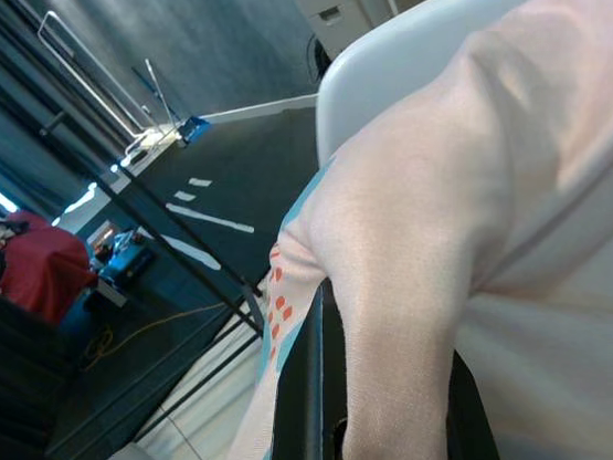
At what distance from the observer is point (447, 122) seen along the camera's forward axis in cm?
9.7

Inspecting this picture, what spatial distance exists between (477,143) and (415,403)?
0.055 m

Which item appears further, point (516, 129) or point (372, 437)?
point (516, 129)

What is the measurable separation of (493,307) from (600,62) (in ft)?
0.228

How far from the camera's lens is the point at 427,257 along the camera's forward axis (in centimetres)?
7.2

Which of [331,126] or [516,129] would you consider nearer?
[516,129]

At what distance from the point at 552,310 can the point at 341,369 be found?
0.072 meters

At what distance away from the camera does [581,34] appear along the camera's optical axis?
0.117 meters

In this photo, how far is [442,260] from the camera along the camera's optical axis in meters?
0.073

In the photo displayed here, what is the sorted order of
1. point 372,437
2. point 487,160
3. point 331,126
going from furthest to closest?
point 331,126 > point 487,160 > point 372,437

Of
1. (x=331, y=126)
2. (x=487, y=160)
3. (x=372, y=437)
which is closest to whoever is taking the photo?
(x=372, y=437)

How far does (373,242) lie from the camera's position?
7.4 cm

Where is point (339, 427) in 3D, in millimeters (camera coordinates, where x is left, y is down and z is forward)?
(-5, 27, 62)

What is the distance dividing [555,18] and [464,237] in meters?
0.093

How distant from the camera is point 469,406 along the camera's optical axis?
0.063 m

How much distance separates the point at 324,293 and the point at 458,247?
0.080 feet

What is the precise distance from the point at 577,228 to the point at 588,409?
0.143ft

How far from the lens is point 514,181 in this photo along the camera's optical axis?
0.329 feet

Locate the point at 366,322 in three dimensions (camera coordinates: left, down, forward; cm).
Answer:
(-0.9, 1.4, 6.8)

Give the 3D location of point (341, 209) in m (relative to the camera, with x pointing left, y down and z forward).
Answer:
(-0.006, -0.004, 0.081)

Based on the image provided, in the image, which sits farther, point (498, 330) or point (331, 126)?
point (331, 126)

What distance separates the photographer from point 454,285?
71mm

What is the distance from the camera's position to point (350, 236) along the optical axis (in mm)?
76
